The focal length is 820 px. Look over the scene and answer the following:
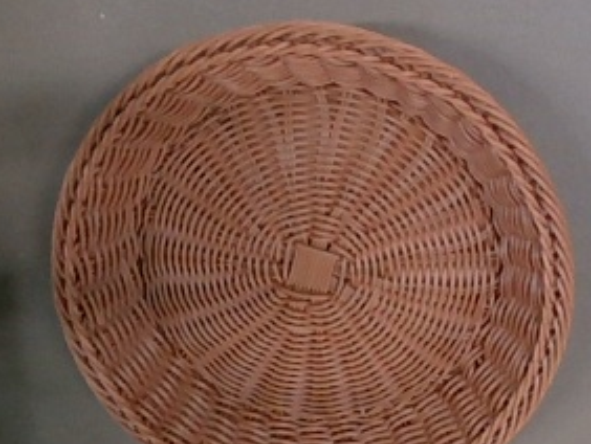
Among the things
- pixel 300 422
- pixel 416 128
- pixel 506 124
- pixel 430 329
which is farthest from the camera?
pixel 300 422

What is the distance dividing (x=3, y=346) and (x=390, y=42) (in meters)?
0.335

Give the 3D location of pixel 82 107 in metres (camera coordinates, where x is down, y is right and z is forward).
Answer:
(-0.069, -0.127, 0.501)

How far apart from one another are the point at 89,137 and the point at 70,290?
92 mm

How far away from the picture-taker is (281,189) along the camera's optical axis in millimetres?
483

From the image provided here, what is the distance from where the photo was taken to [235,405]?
0.528m

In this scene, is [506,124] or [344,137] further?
[344,137]

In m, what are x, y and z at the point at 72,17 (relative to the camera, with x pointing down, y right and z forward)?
(-0.119, -0.129, 0.486)

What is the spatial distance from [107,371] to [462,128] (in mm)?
255

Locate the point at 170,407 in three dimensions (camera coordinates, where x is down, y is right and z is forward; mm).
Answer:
(116, -77, 516)

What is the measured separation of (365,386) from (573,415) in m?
0.135

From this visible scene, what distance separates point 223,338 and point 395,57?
21.4 cm

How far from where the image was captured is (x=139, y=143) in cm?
46.7

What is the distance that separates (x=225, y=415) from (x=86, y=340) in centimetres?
10.1

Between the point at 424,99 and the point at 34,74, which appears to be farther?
the point at 34,74

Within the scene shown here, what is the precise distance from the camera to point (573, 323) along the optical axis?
19.30 inches

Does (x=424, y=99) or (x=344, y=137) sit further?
(x=344, y=137)

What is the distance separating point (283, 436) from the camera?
52.3 cm

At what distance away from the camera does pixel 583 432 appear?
511 millimetres

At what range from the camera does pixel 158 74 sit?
0.434 m

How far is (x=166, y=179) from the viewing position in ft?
1.615

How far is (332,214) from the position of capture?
483 mm

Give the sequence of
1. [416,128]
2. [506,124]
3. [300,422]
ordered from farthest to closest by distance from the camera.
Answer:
[300,422] → [416,128] → [506,124]
